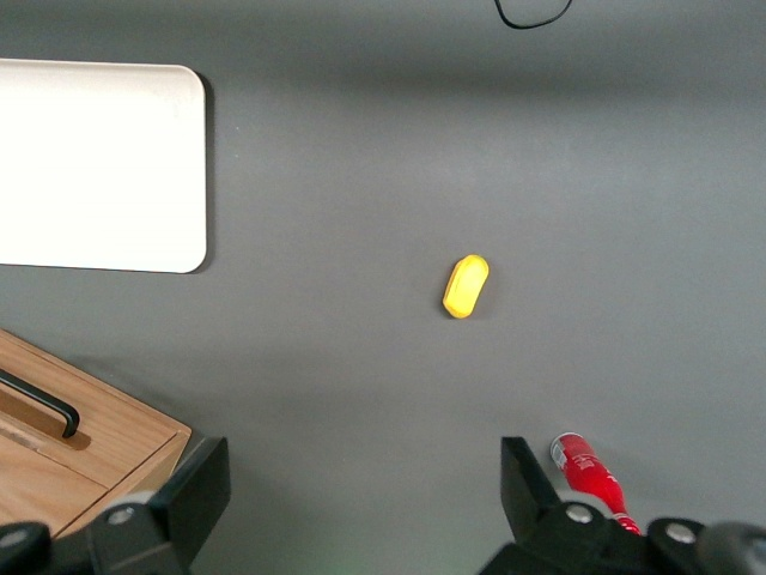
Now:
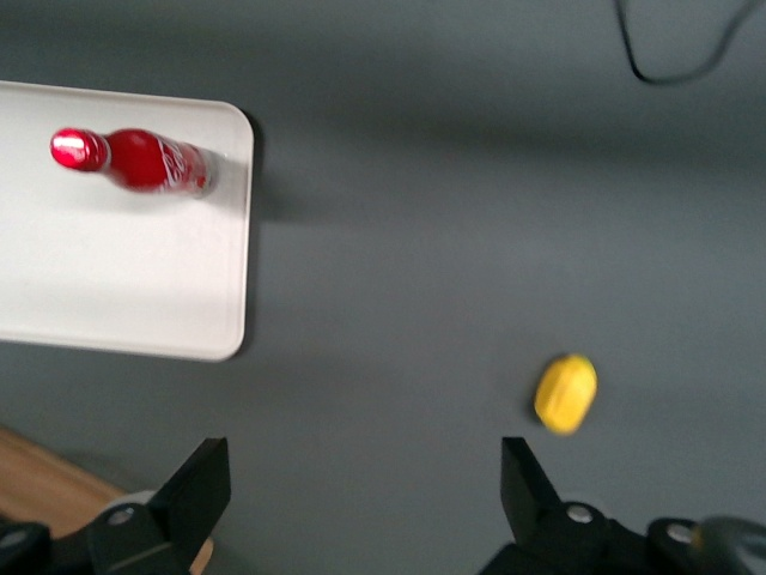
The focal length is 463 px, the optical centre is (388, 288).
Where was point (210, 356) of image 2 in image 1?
[180, 272]
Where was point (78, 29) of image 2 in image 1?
[63, 16]
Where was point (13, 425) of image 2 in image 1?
[30, 337]
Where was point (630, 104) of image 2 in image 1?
[502, 47]
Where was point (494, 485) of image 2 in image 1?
[419, 371]
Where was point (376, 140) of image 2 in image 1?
[301, 89]
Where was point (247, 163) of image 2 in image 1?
[201, 114]
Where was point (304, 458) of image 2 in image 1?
[261, 353]
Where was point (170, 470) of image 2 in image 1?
[155, 369]
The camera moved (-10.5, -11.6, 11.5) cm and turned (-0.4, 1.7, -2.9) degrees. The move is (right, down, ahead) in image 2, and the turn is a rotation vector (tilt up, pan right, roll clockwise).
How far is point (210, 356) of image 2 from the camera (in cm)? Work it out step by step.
Match in image 1: (180, 272)
Lens distortion: small
With the camera's turn undone = (180, 272) rotated by (0.4, -1.7, 2.9) degrees = (164, 258)
Shift in y = 258 - 356 = -98 px
Pixels from centre = 258 - 288 = -30 px
Depth = (focal length * move down - pixels from centre * move ahead) / shift = (463 * (-11.6) - (-30) * 11.5) / (-98) = (-5370.8 - (-345)) / (-98) = -5025.8 / (-98) = 51.3 cm
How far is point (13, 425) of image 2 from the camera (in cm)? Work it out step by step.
Match in image 1: (30, 337)
Lens distortion: small
With the camera's turn undone = (30, 337) rotated by (0.4, -1.7, 2.9) degrees = (6, 316)
Shift in y = 316 - 425 = -109 px
Pixels from centre = 316 - 288 = 28 px
Depth = (focal length * move down - pixels from centre * move ahead) / shift = (463 * (-11.6) - 28 * 11.5) / (-109) = (-5370.8 - 322) / (-109) = -5692.8 / (-109) = 52.2 cm
